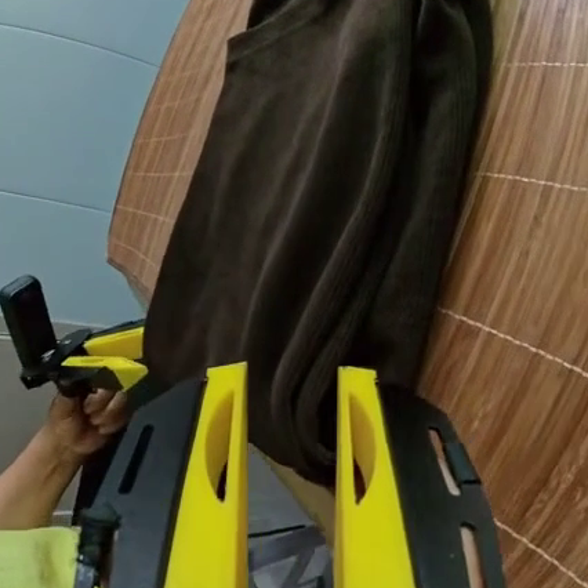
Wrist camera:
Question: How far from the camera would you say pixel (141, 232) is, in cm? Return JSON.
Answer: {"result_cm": 61.6}

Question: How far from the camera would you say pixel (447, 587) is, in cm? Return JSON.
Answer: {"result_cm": 5.1}

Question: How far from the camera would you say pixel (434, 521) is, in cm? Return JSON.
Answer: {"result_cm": 6.4}

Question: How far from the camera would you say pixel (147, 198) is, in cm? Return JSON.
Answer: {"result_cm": 63.2}

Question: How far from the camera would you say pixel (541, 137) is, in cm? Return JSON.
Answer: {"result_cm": 14.9}

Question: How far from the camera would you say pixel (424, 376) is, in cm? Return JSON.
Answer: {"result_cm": 17.1}

